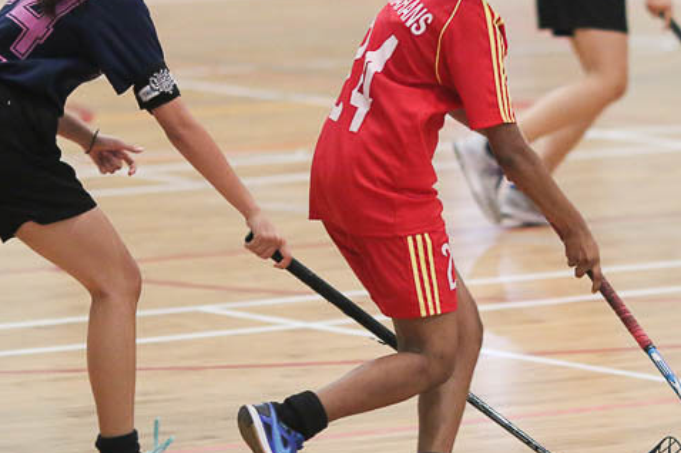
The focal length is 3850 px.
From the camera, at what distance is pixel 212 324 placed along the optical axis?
508 inches

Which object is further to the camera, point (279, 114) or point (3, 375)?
point (279, 114)

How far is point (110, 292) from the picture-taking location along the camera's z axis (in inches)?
359

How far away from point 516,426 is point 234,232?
601 cm

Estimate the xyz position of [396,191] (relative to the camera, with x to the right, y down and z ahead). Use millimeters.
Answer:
(125, -78, 8569)

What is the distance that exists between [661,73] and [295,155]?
20.1ft

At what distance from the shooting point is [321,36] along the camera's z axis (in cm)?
2885

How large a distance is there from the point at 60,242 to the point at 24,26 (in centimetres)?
52

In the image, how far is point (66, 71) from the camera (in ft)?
29.0

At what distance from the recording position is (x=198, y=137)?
8603mm

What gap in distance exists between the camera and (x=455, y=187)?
17792 millimetres

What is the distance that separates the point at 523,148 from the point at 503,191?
7.82 meters

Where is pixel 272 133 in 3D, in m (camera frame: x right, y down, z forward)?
(-0.36, -0.50, 20.61)

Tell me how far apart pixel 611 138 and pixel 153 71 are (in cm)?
1137

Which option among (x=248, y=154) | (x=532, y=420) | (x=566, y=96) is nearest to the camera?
(x=532, y=420)

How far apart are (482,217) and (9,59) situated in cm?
781

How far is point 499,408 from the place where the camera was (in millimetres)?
10805

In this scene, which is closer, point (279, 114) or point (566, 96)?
point (566, 96)

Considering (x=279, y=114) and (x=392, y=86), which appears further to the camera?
(x=279, y=114)

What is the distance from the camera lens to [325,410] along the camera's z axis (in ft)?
27.9

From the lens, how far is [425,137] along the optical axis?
8.60 metres

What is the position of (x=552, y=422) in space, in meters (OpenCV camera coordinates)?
(0.58, 0.53, 10.47)

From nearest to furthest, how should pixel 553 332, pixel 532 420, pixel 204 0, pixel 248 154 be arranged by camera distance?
pixel 532 420 < pixel 553 332 < pixel 248 154 < pixel 204 0
